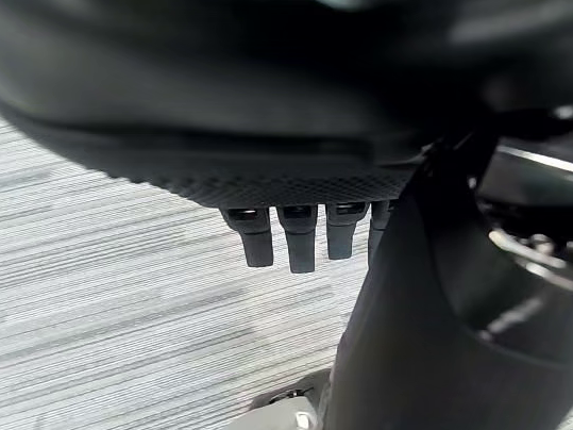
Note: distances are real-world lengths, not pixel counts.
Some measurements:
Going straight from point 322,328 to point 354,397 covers 0.583 m.
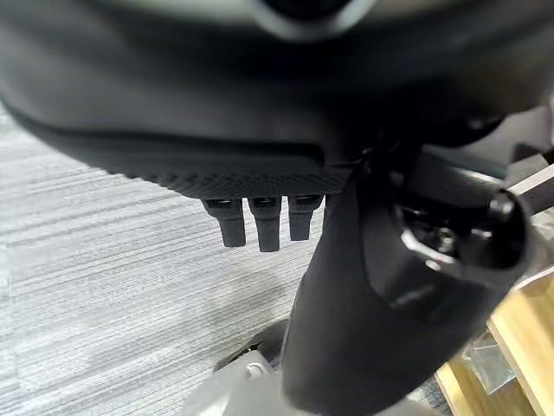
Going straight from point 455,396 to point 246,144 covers 0.717 m.
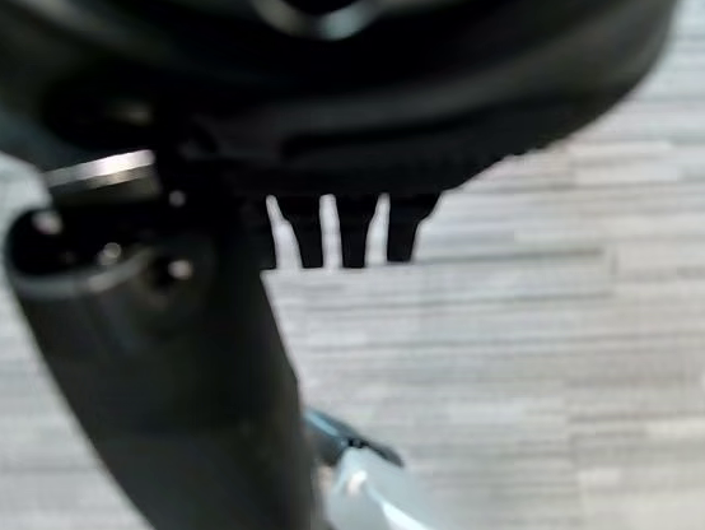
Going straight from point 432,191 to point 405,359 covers 0.587 m.
